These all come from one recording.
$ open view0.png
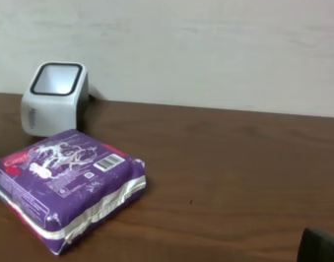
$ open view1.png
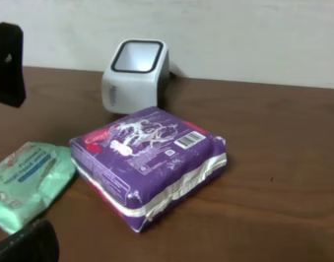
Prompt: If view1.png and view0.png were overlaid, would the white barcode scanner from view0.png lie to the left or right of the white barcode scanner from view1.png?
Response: Left

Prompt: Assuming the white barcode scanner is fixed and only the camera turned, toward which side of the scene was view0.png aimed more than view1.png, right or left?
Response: Right

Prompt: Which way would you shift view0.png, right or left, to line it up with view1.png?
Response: Right

